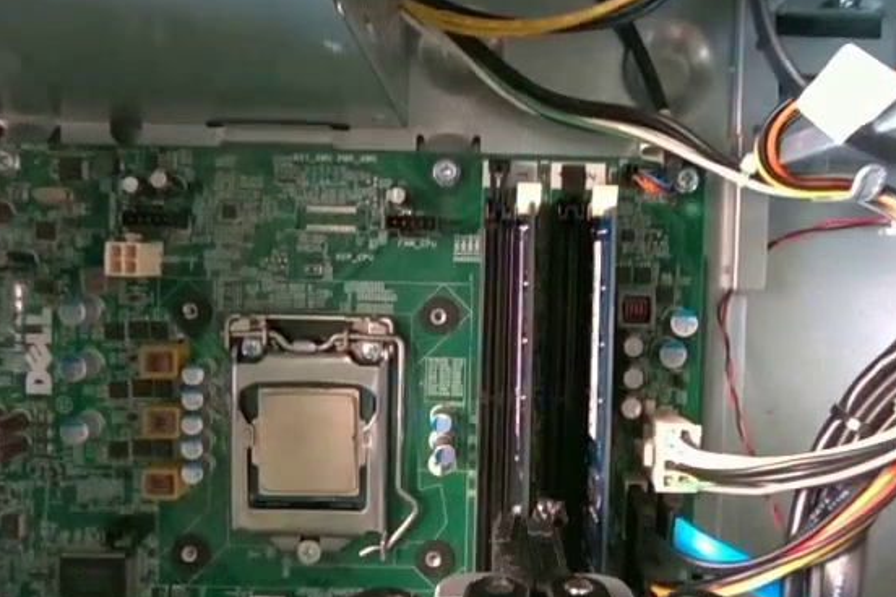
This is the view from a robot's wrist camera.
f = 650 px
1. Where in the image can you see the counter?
Can't see any counter.
2. Locate a square silver processor socket with one point.
(310, 442)
3. Locate the green motherboard with one point.
(294, 232)
